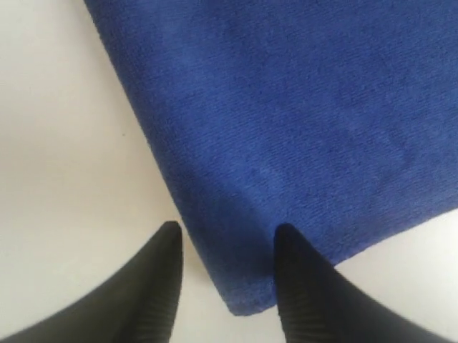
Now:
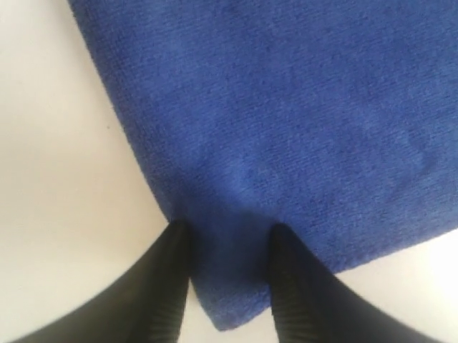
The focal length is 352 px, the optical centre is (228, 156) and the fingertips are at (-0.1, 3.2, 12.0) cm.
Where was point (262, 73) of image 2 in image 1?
[259, 85]
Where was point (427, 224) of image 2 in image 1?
[411, 212]
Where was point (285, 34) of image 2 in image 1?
[277, 51]
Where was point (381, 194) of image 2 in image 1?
[368, 186]
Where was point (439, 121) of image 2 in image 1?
[415, 121]
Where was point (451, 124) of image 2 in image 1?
[425, 124]
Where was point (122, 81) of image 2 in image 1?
[141, 90]
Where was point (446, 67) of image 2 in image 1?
[418, 75]
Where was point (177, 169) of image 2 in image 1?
[190, 166]
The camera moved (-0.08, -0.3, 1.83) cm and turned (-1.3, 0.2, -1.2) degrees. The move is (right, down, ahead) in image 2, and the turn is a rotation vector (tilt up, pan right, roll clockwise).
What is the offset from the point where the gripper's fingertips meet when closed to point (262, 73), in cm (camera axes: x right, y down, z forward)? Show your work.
Same point in image 1: (259, 85)
Lens distortion: small
Corrected for the turn = (259, 85) rotated by (1.3, -0.2, 1.2) degrees = (259, 77)
Disparity in y = 77 - 73 = 4 px, too small to triangulate
Depth: about 11.2 cm
Right of the camera = (x - centre x) * depth / focal length = (262 - 228) * 11.2 / 352 = 1.1 cm
Down from the camera = (y - centre y) * depth / focal length = (73 - 156) * 11.2 / 352 = -2.6 cm
From the fingertips = (right, down, depth) - fingertips = (1.1, -2.6, 11.2) - (-0.1, 3.2, 12.0) = (1.2, -5.8, -0.8) cm
Between the fingers? no
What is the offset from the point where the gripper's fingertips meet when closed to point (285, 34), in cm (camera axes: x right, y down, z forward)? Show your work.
Same point in image 1: (277, 51)
Lens distortion: small, but the point shifts too little to triangulate reliably
Depth: about 11.2 cm
Right of the camera = (x - centre x) * depth / focal length = (285 - 228) * 11.2 / 352 = 1.8 cm
Down from the camera = (y - centre y) * depth / focal length = (34 - 156) * 11.2 / 352 = -3.9 cm
From the fingertips = (right, down, depth) - fingertips = (1.8, -3.9, 11.2) - (-0.1, 3.2, 12.0) = (1.9, -7.1, -0.8) cm
Between the fingers? no
